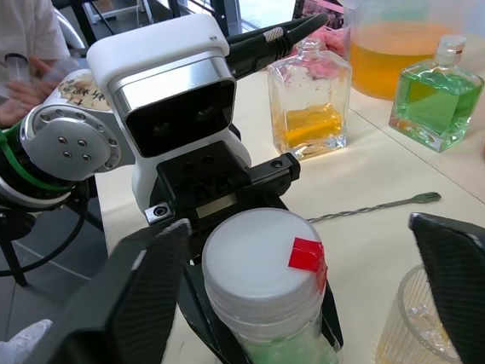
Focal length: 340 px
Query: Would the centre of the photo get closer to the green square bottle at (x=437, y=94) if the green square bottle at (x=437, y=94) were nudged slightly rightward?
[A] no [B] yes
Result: A
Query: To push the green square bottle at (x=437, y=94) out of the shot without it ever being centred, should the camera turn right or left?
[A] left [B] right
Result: A
